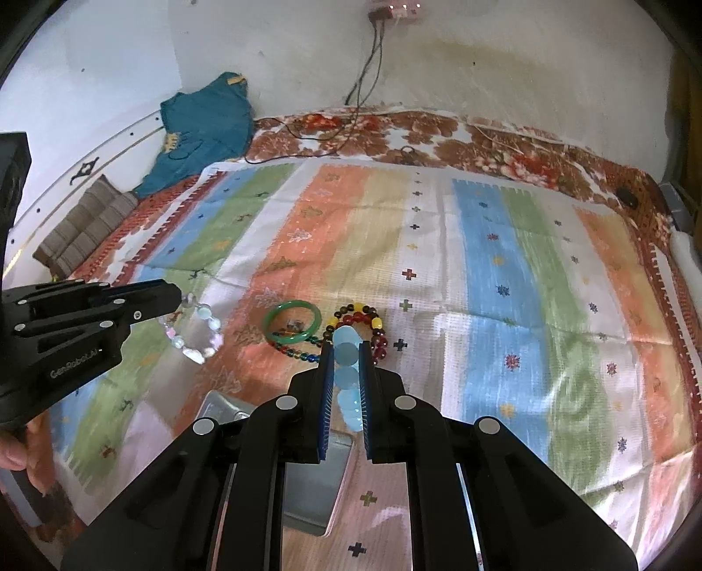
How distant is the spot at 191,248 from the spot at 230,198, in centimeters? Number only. 17.4
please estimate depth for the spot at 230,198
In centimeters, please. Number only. 55.6
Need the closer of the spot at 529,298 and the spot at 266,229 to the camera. spot at 529,298
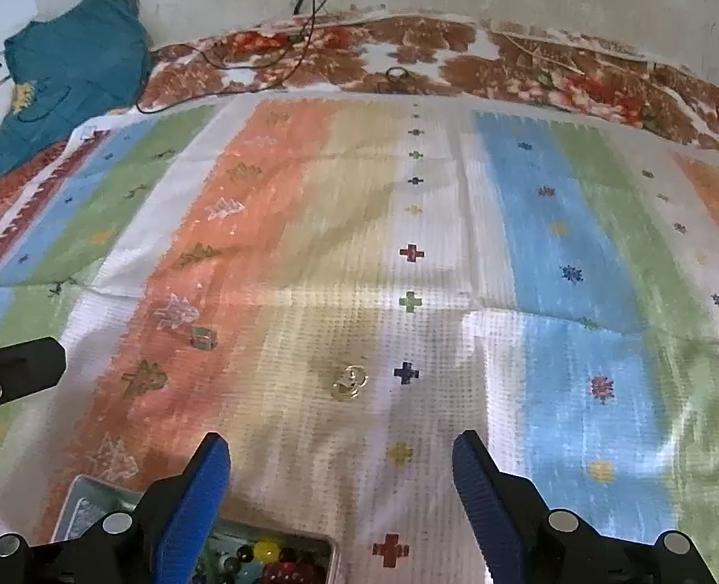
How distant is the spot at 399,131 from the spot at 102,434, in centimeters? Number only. 45.2
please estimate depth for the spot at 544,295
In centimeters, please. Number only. 30.3
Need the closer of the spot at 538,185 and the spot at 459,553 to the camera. spot at 459,553
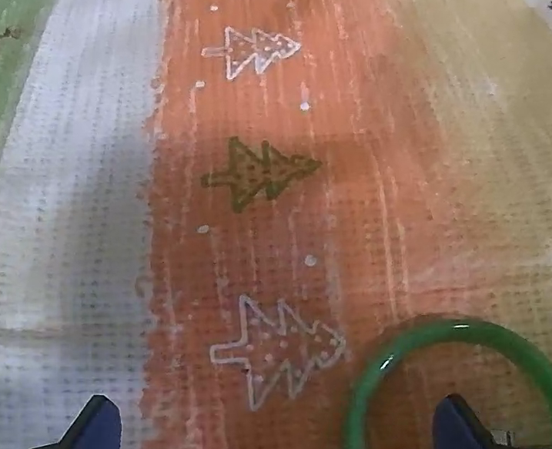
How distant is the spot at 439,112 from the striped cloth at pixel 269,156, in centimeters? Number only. 7.3
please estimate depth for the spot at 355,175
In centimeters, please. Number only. 16.5
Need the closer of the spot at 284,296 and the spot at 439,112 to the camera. spot at 284,296
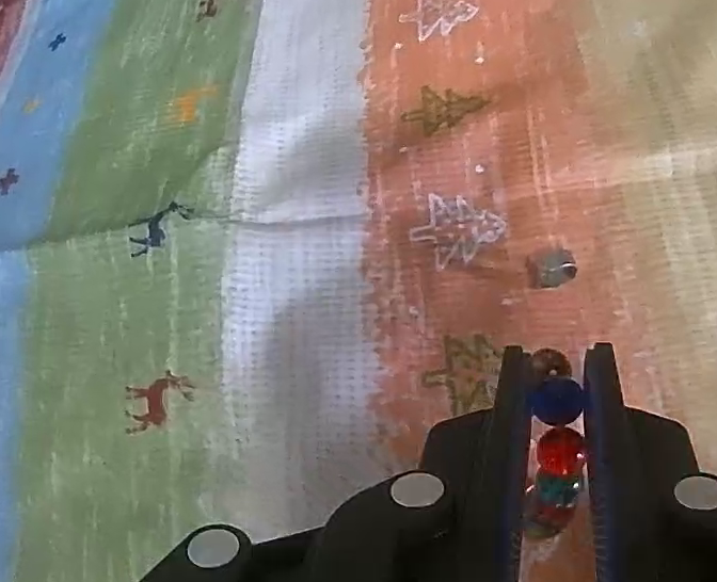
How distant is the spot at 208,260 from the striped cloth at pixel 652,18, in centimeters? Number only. 25.6
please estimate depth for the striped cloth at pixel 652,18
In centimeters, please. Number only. 29.9
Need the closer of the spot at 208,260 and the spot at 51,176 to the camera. spot at 208,260
